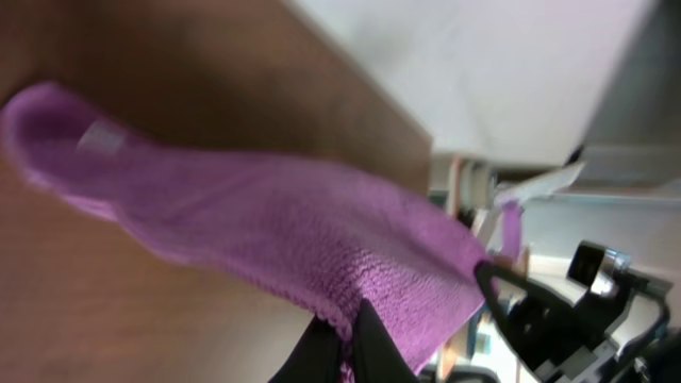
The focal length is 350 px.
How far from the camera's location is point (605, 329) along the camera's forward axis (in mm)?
266

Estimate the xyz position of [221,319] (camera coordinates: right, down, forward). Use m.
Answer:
(-0.114, 0.120, 0.322)

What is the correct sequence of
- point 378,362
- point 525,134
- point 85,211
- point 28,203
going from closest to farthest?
point 378,362 < point 28,203 < point 85,211 < point 525,134

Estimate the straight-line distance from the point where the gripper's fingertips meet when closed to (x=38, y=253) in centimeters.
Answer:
20.2

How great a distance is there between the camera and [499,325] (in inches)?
11.82

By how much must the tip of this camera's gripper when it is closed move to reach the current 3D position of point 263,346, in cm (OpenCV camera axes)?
(-8.7, 13.5, 28.2)

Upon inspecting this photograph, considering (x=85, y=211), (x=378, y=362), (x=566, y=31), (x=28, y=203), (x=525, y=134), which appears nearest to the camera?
(x=378, y=362)

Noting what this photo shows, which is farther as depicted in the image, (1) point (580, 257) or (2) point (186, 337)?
(1) point (580, 257)

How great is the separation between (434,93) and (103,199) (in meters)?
0.60

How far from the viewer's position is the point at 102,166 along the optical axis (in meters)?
0.21

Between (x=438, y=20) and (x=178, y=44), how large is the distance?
0.34 metres

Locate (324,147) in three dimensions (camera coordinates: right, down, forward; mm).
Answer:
(-27, -60, 468)

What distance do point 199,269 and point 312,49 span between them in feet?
0.96

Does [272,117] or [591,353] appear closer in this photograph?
[591,353]

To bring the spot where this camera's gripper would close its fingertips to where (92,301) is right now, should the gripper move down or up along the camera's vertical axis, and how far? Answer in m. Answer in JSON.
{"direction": "down", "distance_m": 0.038}

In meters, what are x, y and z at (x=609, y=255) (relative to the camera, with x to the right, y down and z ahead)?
(0.231, 0.056, 0.297)

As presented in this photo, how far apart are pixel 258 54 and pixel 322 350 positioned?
13.33 inches

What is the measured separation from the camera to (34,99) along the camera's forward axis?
0.19 m

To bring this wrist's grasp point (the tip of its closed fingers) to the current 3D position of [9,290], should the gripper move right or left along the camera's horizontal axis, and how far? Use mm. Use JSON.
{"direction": "left", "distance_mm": 182}

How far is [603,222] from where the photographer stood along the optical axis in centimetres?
244.3

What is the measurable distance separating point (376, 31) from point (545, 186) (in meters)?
1.28

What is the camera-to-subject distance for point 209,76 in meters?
0.29

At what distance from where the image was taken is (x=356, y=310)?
0.274 ft

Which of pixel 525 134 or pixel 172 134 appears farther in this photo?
pixel 525 134

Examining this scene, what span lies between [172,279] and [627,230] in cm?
300.8

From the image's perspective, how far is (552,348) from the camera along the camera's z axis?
0.902 ft

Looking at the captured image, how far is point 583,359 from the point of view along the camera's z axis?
0.27 metres
